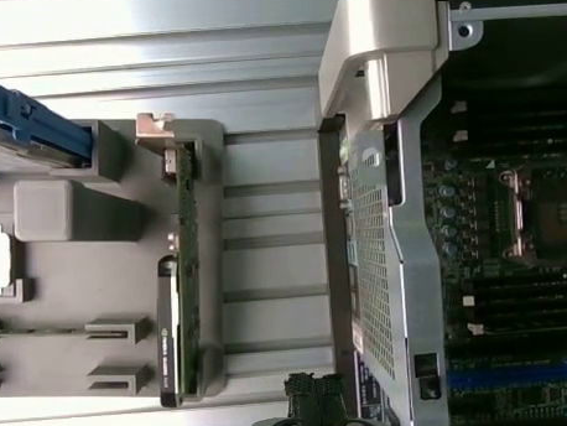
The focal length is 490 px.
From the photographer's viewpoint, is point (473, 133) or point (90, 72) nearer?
point (473, 133)

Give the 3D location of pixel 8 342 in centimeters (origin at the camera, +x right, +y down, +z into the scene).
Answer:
(-20.6, 9.7, 35.9)

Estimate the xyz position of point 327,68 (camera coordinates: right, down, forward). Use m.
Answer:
(0.024, -0.079, 0.274)

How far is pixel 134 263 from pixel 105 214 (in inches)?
3.44

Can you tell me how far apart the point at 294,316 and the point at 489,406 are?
15.9cm

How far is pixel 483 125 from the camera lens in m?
0.353

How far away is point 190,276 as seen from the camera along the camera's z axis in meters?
0.310

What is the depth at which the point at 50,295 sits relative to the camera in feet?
1.185

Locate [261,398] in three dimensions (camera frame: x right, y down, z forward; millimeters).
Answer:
(-16, 141, 363)

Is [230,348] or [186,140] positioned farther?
[230,348]

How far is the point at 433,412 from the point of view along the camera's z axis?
0.200m

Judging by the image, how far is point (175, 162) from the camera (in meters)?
0.289

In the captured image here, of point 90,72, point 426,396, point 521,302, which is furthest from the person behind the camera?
point 90,72

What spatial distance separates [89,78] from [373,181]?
0.849ft

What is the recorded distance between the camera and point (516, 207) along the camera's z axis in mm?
350

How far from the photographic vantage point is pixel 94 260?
363 millimetres

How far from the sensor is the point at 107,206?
0.944ft

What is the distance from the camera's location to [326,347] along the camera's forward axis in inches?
14.33

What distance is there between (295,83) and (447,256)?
0.564 feet

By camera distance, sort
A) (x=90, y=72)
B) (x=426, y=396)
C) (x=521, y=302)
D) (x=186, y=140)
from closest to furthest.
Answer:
(x=426, y=396), (x=186, y=140), (x=521, y=302), (x=90, y=72)

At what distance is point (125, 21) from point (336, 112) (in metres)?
0.185

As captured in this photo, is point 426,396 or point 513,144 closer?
point 426,396

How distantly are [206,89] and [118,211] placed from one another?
120 millimetres
